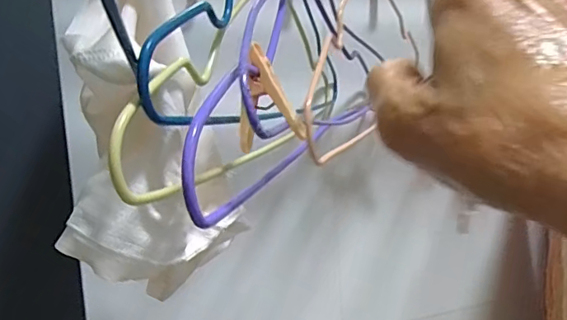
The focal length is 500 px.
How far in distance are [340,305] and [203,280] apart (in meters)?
0.170

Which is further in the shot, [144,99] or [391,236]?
[391,236]

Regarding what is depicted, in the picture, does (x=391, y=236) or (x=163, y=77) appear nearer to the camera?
(x=163, y=77)

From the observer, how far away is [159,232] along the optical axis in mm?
222

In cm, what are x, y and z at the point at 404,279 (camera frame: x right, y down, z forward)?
(14.8, 14.6, 61.5)

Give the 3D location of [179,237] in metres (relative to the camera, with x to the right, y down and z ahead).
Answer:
(-0.049, 0.036, 0.233)

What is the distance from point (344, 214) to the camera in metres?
0.589

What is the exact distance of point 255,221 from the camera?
1.754ft

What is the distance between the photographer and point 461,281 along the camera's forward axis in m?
0.627

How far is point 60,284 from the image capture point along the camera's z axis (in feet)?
1.084

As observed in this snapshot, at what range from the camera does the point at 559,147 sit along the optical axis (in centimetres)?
12.9

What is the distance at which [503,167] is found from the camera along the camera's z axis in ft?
0.448

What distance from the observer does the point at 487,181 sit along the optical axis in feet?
0.461

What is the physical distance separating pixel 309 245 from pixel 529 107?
0.450m

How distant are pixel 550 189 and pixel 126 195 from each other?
0.134m

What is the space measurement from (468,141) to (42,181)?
0.274m

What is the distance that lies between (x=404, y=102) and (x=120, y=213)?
5.03 inches

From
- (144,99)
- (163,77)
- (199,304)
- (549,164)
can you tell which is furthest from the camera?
(199,304)

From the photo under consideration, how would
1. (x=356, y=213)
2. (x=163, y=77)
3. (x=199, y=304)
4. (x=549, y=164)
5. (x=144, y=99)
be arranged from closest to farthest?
(x=549, y=164), (x=144, y=99), (x=163, y=77), (x=199, y=304), (x=356, y=213)

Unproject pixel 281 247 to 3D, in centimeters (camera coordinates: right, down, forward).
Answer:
(-0.2, 9.6, 55.3)

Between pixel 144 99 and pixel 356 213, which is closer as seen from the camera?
pixel 144 99

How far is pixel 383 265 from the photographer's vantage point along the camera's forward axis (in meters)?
0.609

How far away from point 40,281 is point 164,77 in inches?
7.62
